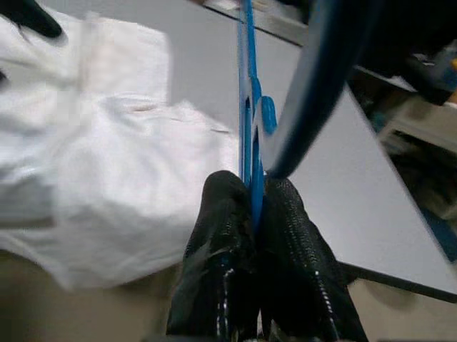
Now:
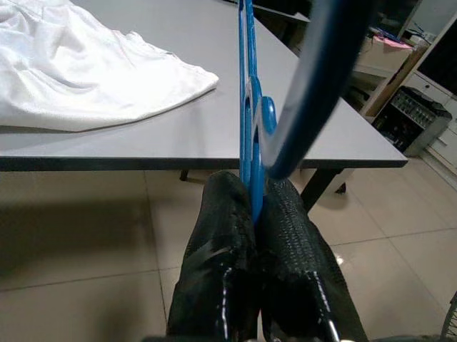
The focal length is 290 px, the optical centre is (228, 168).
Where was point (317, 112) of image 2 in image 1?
on the gripper
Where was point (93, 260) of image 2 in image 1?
hidden
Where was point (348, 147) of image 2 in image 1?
[381, 252]
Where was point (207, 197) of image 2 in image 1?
on the gripper
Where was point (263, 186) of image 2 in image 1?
on the gripper
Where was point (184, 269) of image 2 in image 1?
on the gripper
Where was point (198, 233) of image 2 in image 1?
on the gripper
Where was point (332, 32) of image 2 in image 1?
on the gripper
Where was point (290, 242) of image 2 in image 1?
on the gripper
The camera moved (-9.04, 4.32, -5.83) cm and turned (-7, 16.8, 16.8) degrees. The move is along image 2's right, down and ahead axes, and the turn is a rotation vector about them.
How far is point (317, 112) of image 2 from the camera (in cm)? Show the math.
In image 1: it moves with the camera, so can't triangulate
Estimated depth: about 5.4 cm
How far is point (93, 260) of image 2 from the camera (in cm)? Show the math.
In image 1: hidden, so can't triangulate
Estimated depth: about 83.6 cm
